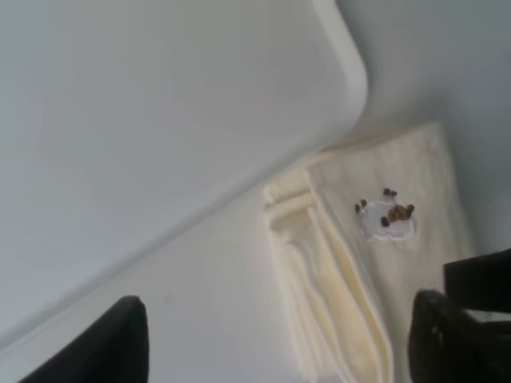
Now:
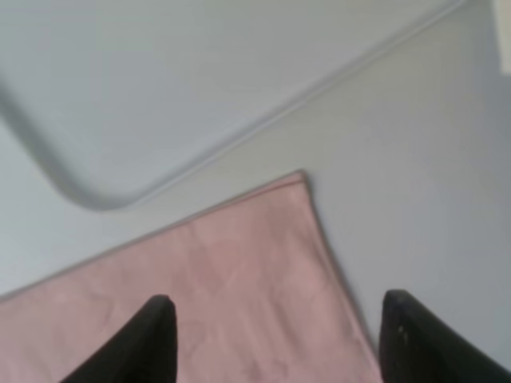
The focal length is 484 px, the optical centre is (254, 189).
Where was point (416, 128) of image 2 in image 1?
[207, 305]
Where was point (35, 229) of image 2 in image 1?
out of view
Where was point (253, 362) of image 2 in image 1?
out of view
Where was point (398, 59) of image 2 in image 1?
[183, 233]
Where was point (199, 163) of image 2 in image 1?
out of view
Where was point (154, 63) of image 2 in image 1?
out of view
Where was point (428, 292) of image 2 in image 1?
out of view
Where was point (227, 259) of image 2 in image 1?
out of view
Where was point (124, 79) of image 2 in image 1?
out of view
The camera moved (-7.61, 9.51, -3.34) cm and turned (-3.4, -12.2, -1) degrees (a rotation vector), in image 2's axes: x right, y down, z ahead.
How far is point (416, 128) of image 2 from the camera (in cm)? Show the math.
Match in image 1: (207, 305)
Lens distortion: small
Without the rotation = (207, 305) rotated by (3.4, 12.2, 1) degrees = (309, 275)
Parallax in y = 275 - 128 = 147 px
Pixels from centre = 275 - 189 = 86 px
Depth = (focal length * move down - pixels from centre * move ahead) / parallax = (484 * 9.51 - 86 * (-3.34)) / 147 = (4602.84 - (-287.24)) / 147 = 4890.08 / 147 = 33.3 cm
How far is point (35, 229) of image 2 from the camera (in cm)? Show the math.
Match in image 1: out of view, so can't triangulate
Estimated depth: about 30.2 cm
